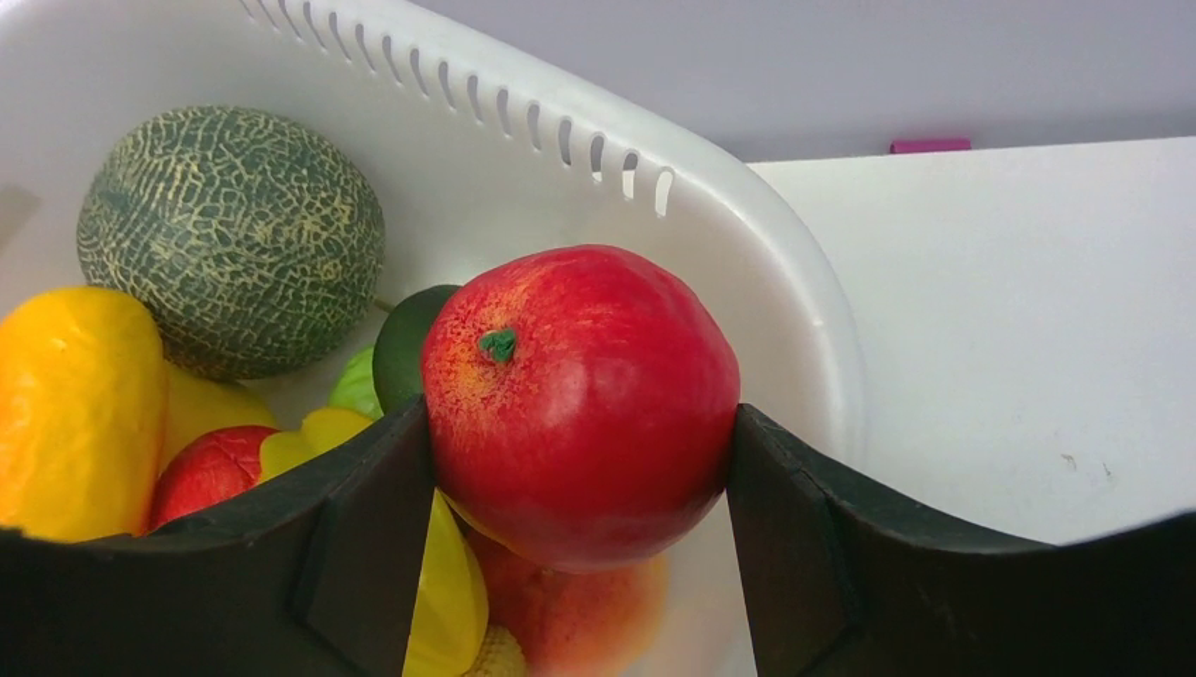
Measured across, the red apple at (581, 402) comes to 0.067 metres.
In camera coordinates, the red apple at (581, 402) has a depth of 0.116 metres.
